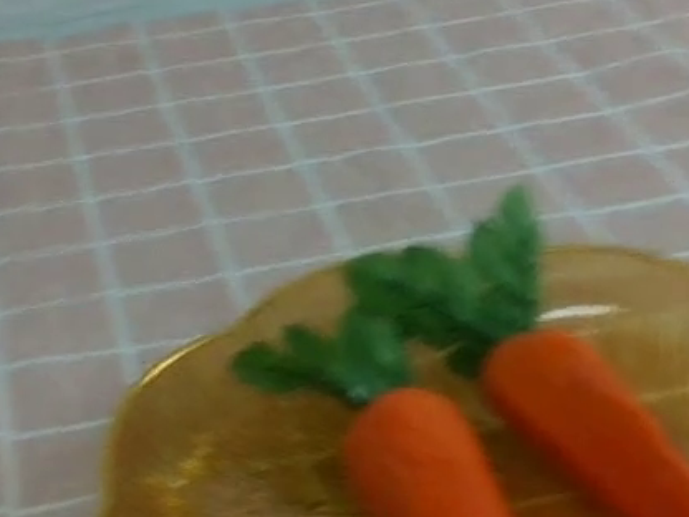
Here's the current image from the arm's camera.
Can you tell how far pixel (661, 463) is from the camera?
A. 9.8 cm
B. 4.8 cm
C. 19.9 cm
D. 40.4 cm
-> D.
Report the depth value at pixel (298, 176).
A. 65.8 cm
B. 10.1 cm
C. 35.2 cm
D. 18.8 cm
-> A.
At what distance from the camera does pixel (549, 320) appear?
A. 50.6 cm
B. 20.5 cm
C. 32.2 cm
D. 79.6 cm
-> A.
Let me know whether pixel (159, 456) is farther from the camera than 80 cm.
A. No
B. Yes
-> A.
